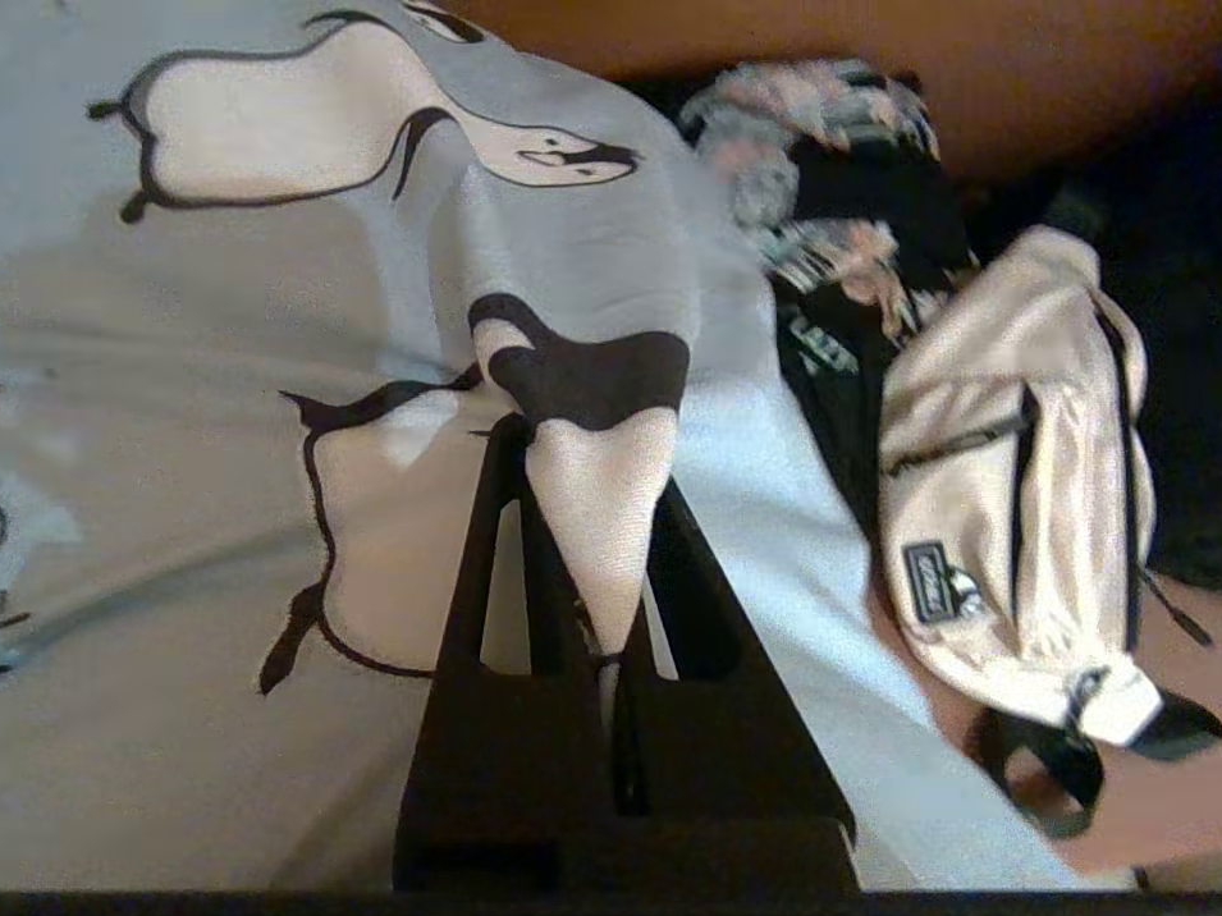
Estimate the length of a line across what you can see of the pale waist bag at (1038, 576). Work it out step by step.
Actual size ≈ 34.2 cm
Opposite edges: (975, 279), (1090, 815)
Size in the image = √((1090 − 975)² + (815 − 279)²) = 548 px
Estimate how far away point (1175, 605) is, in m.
0.583
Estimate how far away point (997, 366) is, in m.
0.461
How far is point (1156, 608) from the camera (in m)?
0.581
